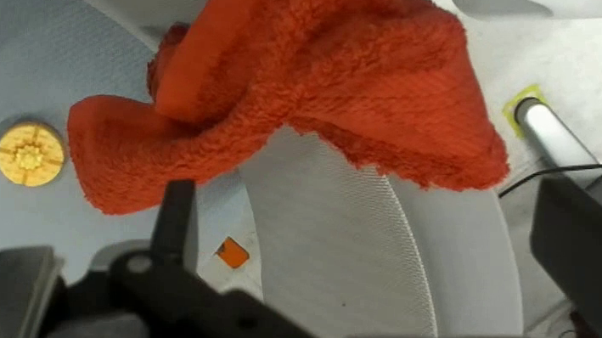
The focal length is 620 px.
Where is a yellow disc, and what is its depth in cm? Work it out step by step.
Position in the image: (30, 156)
Edges: (30, 122), (30, 186)
Size in pixels = 186 − 122 = 64 px
Real size ≈ 7.2 cm
Distance = focal length × real size / size in pixels = 620 × 7.2 / 64 = 69.8 cm
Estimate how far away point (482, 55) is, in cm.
120.6
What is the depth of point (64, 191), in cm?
71.7
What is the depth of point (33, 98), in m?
0.686
